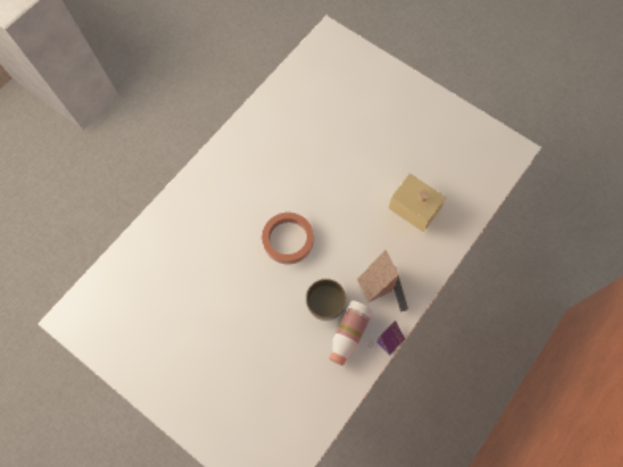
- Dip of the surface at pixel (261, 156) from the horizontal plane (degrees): 0
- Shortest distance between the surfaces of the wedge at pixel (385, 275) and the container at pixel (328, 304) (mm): 40
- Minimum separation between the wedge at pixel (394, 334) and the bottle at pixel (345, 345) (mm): 29
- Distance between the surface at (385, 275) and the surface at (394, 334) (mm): 113
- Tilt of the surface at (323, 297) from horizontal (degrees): 1
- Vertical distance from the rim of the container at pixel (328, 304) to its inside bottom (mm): 35
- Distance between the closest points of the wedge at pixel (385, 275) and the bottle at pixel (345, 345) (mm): 19
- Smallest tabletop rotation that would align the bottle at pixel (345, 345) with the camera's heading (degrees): 31
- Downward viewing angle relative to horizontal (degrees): 70
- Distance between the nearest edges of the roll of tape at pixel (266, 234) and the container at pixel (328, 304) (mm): 62
